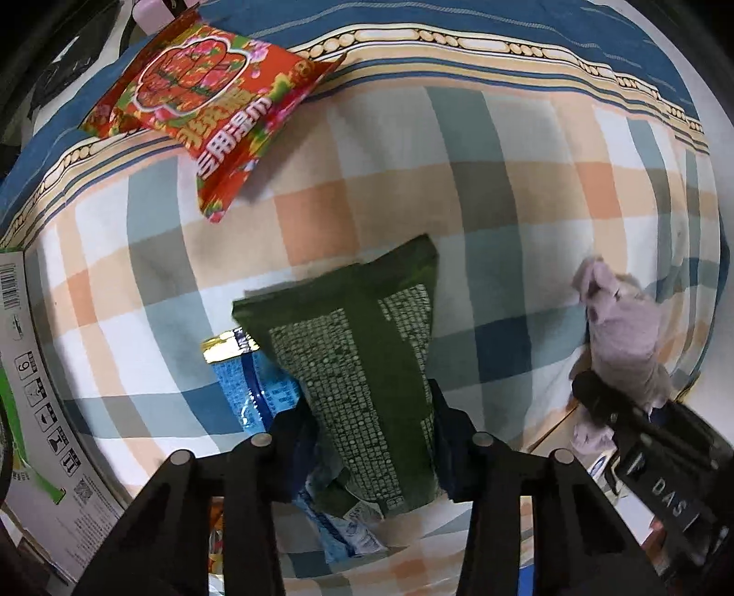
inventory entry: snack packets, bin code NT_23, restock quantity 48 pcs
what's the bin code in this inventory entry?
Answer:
NT_23
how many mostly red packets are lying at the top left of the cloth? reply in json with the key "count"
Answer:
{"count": 1}
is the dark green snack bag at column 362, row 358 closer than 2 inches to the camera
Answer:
No.
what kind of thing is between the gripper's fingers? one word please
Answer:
packet
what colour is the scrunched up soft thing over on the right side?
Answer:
pale pinkish purple
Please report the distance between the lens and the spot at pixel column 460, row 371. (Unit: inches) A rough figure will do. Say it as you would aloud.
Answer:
Four inches.
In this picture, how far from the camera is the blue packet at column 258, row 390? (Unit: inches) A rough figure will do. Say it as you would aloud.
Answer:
Four inches.
